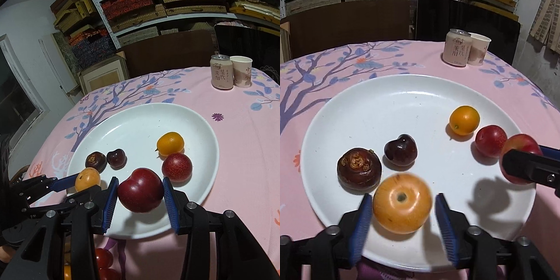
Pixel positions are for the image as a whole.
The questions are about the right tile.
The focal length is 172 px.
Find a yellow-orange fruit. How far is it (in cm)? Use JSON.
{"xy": [402, 207], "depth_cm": 10.8}
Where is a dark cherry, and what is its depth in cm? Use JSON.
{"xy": [401, 150], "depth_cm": 16.1}
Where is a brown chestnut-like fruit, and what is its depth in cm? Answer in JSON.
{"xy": [359, 168], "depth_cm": 14.5}
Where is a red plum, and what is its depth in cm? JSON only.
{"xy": [490, 141], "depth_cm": 16.7}
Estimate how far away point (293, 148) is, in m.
0.187
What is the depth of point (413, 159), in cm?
17.0
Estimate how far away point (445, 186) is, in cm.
16.8
